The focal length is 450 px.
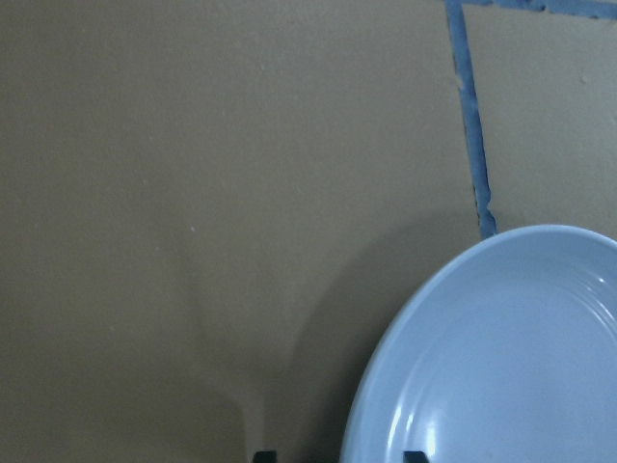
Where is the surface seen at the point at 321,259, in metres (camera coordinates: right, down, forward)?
(0.005, 0.010, 0.176)

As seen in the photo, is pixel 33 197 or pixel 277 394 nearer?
pixel 33 197

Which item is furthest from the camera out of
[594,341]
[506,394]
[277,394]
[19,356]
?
[594,341]

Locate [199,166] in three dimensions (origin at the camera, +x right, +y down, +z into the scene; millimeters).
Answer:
(-40, -25, 163)

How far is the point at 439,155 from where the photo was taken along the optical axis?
0.201 m

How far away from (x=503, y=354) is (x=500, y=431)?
3.2 cm

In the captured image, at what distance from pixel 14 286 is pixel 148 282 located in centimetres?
4.0

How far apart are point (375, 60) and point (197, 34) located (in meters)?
0.075

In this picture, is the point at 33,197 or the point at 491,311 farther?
the point at 491,311

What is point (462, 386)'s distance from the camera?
0.186 meters

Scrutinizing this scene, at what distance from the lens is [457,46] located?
0.690 feet

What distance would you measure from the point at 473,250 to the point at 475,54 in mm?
99

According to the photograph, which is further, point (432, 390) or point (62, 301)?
point (432, 390)

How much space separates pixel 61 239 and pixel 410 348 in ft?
0.431

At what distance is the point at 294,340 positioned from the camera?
16.9cm

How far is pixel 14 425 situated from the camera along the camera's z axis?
136mm

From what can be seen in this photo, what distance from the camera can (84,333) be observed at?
0.477 ft

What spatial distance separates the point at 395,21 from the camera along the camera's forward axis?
0.654 ft

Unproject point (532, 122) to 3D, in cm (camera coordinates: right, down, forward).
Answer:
(11.1, -5.5, 22.2)

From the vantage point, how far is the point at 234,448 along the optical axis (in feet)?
0.518

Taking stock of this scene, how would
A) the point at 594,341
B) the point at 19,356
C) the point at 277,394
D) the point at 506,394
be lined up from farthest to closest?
the point at 594,341 → the point at 506,394 → the point at 277,394 → the point at 19,356

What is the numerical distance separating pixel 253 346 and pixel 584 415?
0.161 metres

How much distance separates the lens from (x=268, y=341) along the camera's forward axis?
16.6 centimetres
